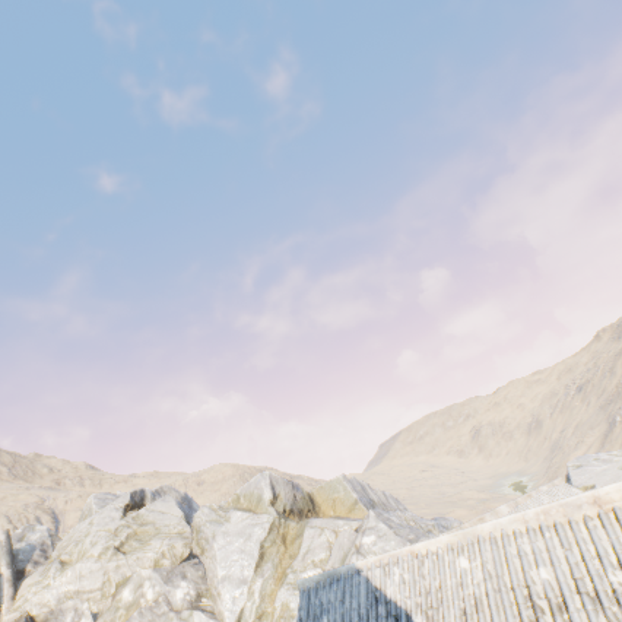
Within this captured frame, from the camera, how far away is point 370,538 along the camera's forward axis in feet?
81.3

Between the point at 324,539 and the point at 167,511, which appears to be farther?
the point at 167,511

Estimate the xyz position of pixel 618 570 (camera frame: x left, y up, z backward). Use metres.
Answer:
(-3.54, -3.09, -5.92)

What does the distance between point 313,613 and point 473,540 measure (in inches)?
135

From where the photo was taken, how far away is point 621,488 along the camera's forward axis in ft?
21.1

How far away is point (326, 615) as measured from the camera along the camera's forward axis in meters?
8.32

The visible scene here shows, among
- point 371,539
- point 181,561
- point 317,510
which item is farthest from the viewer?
point 317,510

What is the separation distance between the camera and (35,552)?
3188 centimetres

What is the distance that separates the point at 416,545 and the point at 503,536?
147 cm

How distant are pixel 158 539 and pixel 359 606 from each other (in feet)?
97.9

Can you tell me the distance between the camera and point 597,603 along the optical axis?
5.81 meters

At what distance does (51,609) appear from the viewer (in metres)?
28.5

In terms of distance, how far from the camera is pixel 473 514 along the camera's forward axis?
67054 mm

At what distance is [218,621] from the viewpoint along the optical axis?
25.7 metres

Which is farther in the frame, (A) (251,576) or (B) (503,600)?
(A) (251,576)

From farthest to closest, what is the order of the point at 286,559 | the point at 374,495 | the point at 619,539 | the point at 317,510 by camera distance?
the point at 374,495 > the point at 317,510 > the point at 286,559 > the point at 619,539

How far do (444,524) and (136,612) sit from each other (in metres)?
22.4

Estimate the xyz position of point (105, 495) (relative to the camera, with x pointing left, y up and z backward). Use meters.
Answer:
(20.71, -18.69, -43.67)

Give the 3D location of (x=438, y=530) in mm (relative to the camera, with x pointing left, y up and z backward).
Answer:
(-8387, -15249, -32861)

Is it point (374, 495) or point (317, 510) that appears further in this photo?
point (374, 495)

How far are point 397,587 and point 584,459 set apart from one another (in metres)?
27.4

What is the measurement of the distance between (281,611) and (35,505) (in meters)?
54.5

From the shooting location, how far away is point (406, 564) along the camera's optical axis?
792 cm
